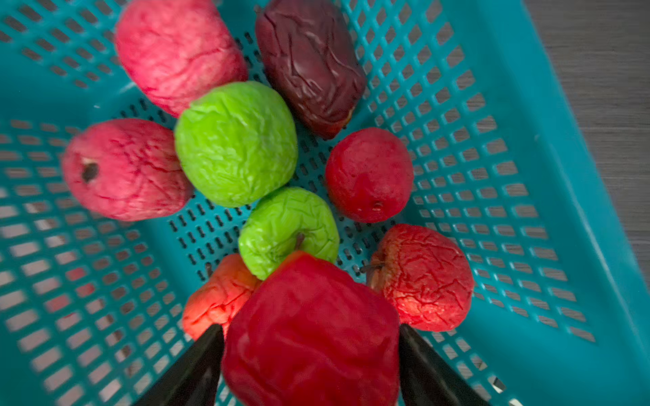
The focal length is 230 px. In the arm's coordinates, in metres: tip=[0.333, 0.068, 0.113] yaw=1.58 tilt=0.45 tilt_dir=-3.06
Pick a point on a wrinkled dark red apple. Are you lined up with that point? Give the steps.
Wrinkled dark red apple: pixel (312, 334)
Going straight down, the gripper lands at: (317, 333)
Offset right in the image ≈ 0.000 m
Offset up in the image ≈ 0.013 m
Image right, in the arm's axes = (cos(yaw), sin(yaw)) = (cos(1.58), sin(1.58)) = (-0.009, 1.000)
Image up, in the arm's axes = (-sin(yaw), cos(yaw)) = (-1.000, -0.009)
Move = offset right × image right + offset up × image up = 0.000 × (-0.009, 1.000) + 0.013 × (-1.000, -0.009) = (-0.013, 0.000) m
New position = tip + move = (0.333, 0.068) + (-0.013, 0.000) = (0.320, 0.068) m
Distance to move = √((-0.013)² + 0.000²) = 0.013 m
Lined up (within 0.02 m)? 0.013 < 0.02, so yes
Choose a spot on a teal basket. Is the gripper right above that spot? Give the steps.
Teal basket: pixel (509, 140)
Going straight down, the gripper lands at: (317, 333)
Offset right in the image ≈ 0.081 m
Offset up in the image ≈ 0.075 m
Image right, in the arm's axes = (cos(yaw), sin(yaw)) = (cos(1.58), sin(1.58)) = (-0.009, 1.000)
Image up, in the arm's axes = (-sin(yaw), cos(yaw)) = (-1.000, -0.009)
Move = offset right × image right + offset up × image up = 0.081 × (-0.009, 1.000) + 0.075 × (-1.000, -0.009) = (-0.076, 0.080) m
New position = tip + move = (0.333, 0.068) + (-0.076, 0.080) = (0.257, 0.148) m
Distance to move = √((-0.076)² + 0.080²) = 0.110 m
Lined up (within 0.02 m)? 0.110 ≥ 0.02, so no
